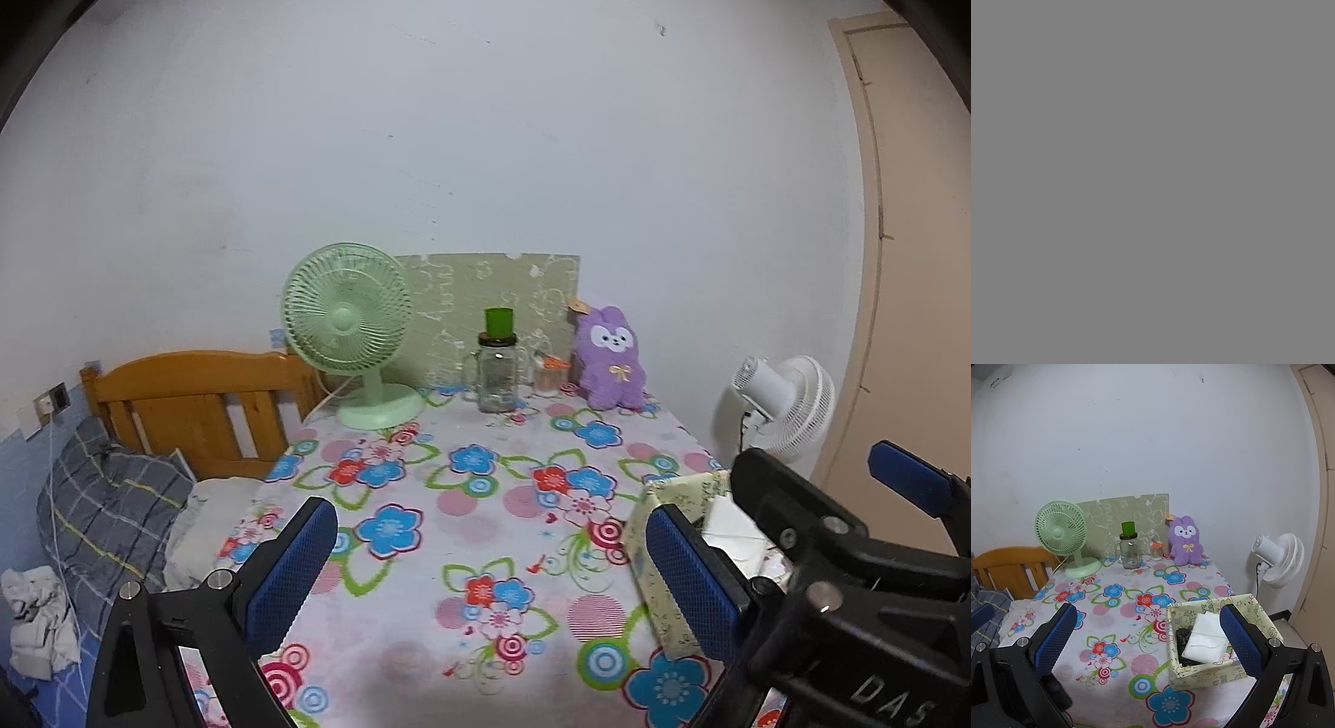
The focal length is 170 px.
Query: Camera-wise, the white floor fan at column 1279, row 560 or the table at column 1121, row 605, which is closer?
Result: the table
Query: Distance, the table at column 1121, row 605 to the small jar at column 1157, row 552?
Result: approx. 0.326 metres
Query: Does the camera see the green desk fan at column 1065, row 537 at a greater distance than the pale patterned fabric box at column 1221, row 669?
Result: yes
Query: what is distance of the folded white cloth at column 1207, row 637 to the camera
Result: approx. 0.254 metres
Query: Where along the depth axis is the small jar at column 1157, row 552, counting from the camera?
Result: approx. 0.753 metres
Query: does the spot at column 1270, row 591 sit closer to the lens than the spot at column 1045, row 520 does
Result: no
